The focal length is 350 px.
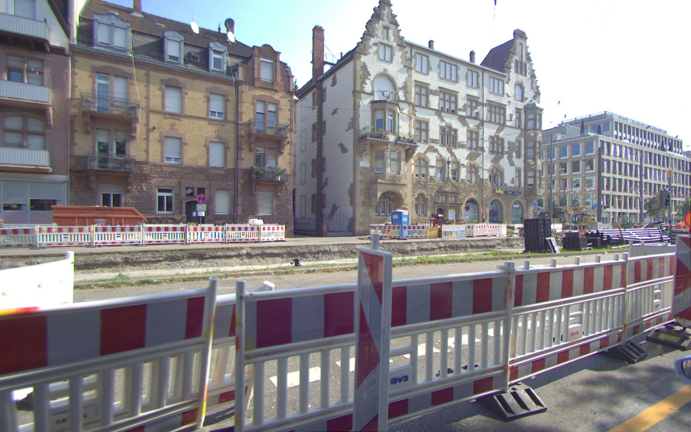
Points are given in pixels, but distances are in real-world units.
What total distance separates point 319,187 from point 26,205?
76.7 ft

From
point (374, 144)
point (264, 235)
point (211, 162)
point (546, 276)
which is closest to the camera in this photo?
point (546, 276)

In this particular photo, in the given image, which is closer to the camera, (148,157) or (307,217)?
(148,157)

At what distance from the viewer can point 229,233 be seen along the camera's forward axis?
912 inches

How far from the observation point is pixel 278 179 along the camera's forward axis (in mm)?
27603

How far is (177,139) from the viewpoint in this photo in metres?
25.2

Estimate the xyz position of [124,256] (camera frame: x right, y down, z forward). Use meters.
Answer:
(-8.49, 1.38, 13.46)

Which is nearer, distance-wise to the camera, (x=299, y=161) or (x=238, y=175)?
(x=238, y=175)

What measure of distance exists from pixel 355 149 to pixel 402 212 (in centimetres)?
762

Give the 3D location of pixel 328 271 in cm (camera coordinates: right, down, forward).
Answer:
(-49, 124, 867)

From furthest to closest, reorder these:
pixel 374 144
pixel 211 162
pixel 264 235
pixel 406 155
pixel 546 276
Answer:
pixel 406 155 → pixel 374 144 → pixel 211 162 → pixel 264 235 → pixel 546 276

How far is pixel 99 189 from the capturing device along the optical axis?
22.8 metres

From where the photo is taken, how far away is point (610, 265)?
379 centimetres

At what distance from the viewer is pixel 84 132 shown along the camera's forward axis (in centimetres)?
2213

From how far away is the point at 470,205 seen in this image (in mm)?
41583

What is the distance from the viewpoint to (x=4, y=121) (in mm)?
20453

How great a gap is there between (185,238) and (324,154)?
65.0 ft

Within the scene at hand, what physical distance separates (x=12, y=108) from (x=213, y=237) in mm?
13498

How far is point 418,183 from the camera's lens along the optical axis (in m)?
36.5

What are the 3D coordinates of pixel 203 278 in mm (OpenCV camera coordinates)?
(-2992, 1201, 7356)

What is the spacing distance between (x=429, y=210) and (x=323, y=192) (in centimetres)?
1129

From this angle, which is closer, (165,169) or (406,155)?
(165,169)

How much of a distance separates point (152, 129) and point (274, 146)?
28.2ft
